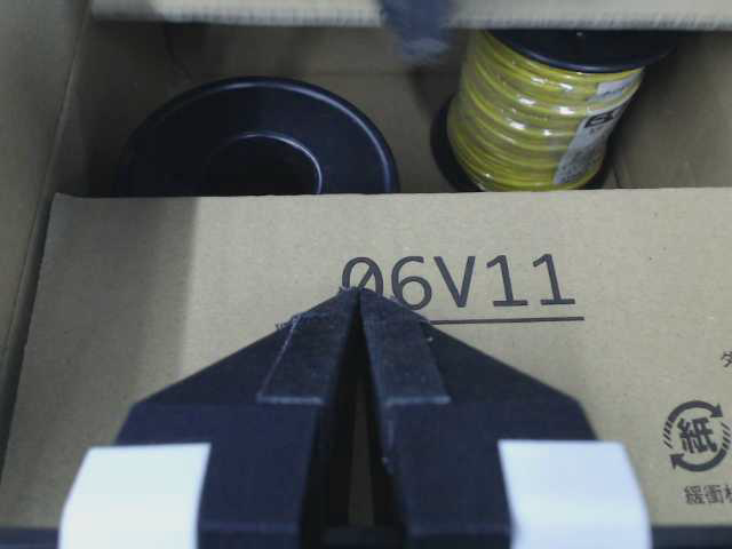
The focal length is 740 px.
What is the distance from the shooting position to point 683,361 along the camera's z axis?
0.539ft

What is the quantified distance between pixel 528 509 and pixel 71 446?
0.367ft

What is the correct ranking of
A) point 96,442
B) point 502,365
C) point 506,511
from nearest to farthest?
point 506,511, point 502,365, point 96,442

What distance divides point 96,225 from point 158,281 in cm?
2.4

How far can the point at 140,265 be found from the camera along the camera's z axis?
0.583 feet

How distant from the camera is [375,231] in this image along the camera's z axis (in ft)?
0.593

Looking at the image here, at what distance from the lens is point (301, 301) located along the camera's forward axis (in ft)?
0.564

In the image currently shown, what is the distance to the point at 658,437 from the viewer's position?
0.157m

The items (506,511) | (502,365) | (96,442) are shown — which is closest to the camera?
(506,511)

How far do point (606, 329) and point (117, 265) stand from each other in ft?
0.378

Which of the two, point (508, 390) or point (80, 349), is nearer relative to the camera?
point (508, 390)

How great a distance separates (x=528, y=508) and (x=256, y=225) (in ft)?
0.392

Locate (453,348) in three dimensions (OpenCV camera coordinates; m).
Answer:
(0.015, 0.010, 0.117)

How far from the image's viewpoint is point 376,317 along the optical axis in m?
0.132

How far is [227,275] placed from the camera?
176mm

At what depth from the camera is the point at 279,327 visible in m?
0.168

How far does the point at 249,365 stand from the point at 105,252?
0.085 metres

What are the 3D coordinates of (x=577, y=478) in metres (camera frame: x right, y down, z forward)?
(0.023, 0.021, 0.080)

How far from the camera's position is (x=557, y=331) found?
0.552 ft

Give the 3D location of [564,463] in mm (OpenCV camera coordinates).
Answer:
(22, 19, 81)

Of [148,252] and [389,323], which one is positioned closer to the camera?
[389,323]
